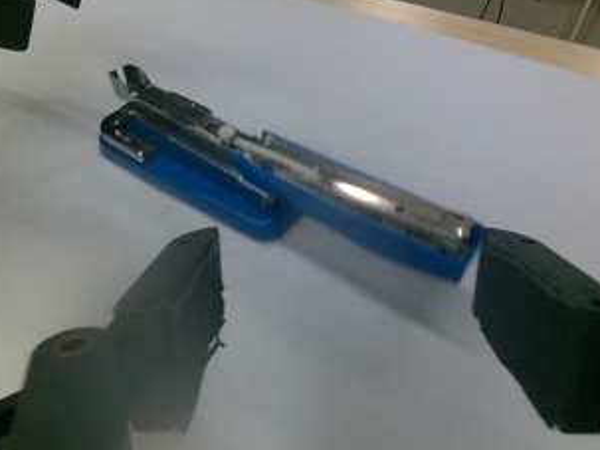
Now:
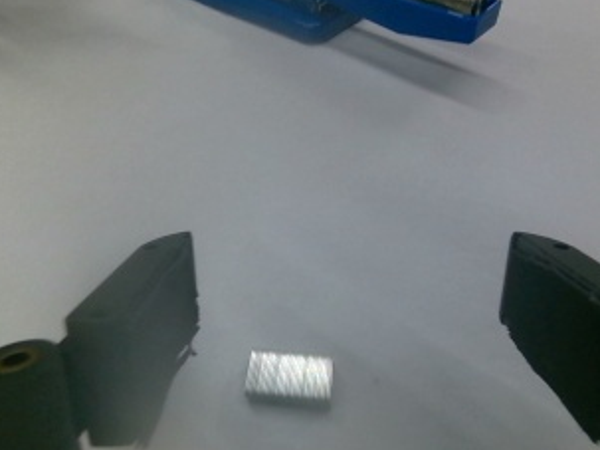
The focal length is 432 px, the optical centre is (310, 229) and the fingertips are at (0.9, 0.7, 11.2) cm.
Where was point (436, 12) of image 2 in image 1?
[423, 250]
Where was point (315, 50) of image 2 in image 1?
[268, 249]
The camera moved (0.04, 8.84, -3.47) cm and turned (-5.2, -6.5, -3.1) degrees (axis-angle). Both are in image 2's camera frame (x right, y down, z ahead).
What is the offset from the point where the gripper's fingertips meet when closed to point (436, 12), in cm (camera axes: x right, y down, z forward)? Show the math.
In image 1: (423, 250)
Lens distortion: small
With the camera's turn undone = (423, 250) rotated by (5.2, 6.5, 3.1) degrees = (477, 218)
Shift in y = 218 − 12 = 206 px
Pixels from centre = 218 − 229 = -11 px
Depth = (focal length × move down − pixels from centre × move ahead) / shift = (432 × 8.84 − (-11) × (-3.47)) / 206 = (3818.88 − 38.17) / 206 = 3780.71 / 206 = 18.4 cm
Right of the camera = (x − centre x) × depth / focal length = (436 − 310) × 18.4 / 432 = 5.4 cm
Down from the camera = (y − centre y) × depth / focal length = (12 − 229) × 18.4 / 432 = -9.2 cm
Offset = (right, down, depth) − fingertips = (5.4, -9.2, 18.4) − (0.9, 0.7, 11.2) = (4.5, -9.9, 7.2) cm
Would the fingertips close on that exact spot? no
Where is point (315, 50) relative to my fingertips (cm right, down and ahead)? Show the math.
In image 1: (268, 249)
Lens distortion: small
With the camera's turn undone = (268, 249) rotated by (5.2, 6.5, 3.1) degrees = (317, 209)
Shift in y = 209 − 50 = 159 px
Pixels from centre = 209 − 229 = -20 px
Depth = (focal length × move down − pixels from centre × move ahead) / shift = (432 × 8.84 − (-20) × (-3.47)) / 159 = (3818.88 − 69.4) / 159 = 3749.48 / 159 = 23.6 cm
Right of the camera = (x − centre x) × depth / focal length = (315 − 310) × 23.6 / 432 = 0.3 cm
Down from the camera = (y − centre y) × depth / focal length = (50 − 229) × 23.6 / 432 = -9.8 cm
Offset = (right, down, depth) − fingertips = (0.3, -9.8, 23.6) − (0.9, 0.7, 11.2) = (-0.6, -10.5, 12.4) cm
Would the fingertips close on that exact spot? no
